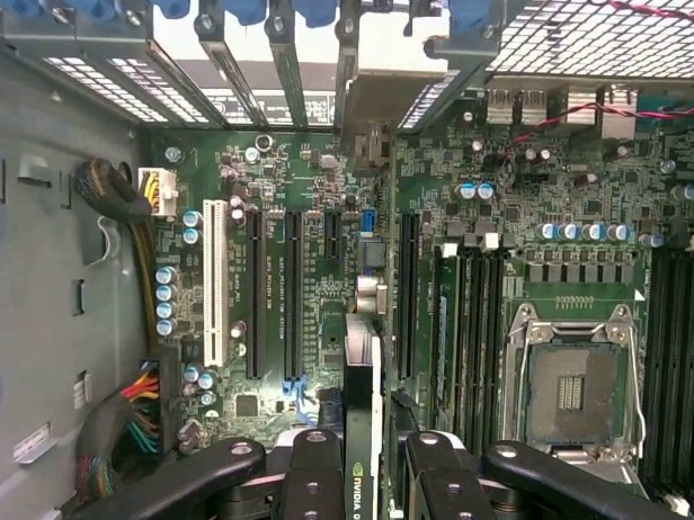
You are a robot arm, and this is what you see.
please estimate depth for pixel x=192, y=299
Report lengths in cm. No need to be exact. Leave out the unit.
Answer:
24
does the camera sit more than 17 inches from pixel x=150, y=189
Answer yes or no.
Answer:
No
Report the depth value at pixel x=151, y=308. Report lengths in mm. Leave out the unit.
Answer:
234
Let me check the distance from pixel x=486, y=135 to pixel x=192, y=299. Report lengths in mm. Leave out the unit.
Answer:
181
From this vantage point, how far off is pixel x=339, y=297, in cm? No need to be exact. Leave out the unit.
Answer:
24
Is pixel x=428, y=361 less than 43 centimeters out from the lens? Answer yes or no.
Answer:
Yes
